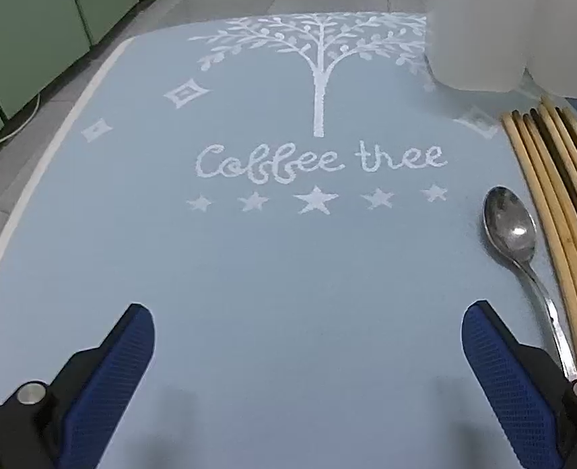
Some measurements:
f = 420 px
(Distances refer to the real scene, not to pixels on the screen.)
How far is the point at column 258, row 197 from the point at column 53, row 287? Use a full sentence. The point at column 258, row 197 and the point at column 53, row 287 are 11.1 cm apart.
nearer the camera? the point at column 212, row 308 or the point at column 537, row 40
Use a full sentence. For the point at column 212, row 308 versus the point at column 537, row 40, closer to the camera is the point at column 212, row 308.
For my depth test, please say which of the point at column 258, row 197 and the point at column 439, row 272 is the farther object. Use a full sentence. Of the point at column 258, row 197 and the point at column 439, row 272, the more distant from the viewpoint is the point at column 258, row 197.
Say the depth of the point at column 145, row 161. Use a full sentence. The distance from the camera to the point at column 145, row 161 comes out to 22.2 cm.
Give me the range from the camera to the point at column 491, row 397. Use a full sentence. In this image, the depth of the point at column 491, row 397 is roughly 9.0 cm.
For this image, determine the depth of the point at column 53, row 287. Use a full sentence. The distance between the lens and the point at column 53, row 287 is 17.6 cm.
